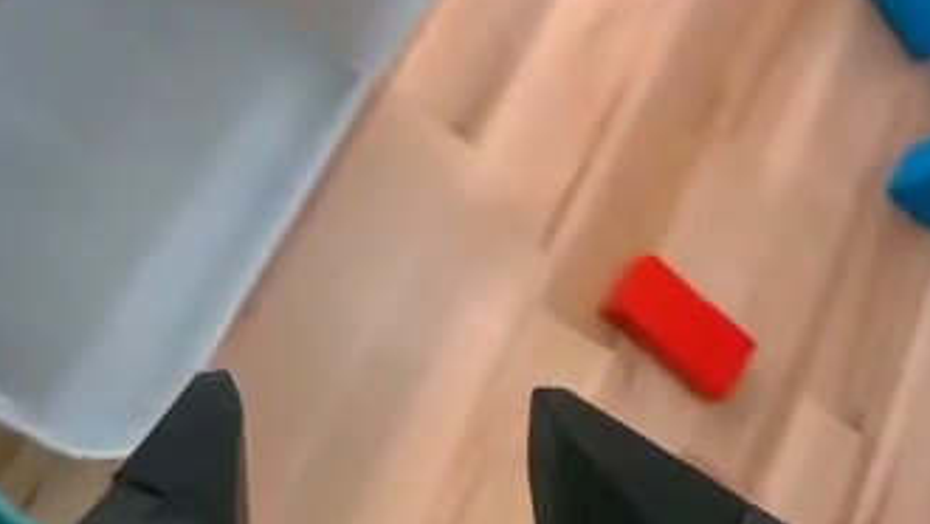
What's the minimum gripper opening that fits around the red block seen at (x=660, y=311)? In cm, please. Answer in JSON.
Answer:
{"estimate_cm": 3.1}
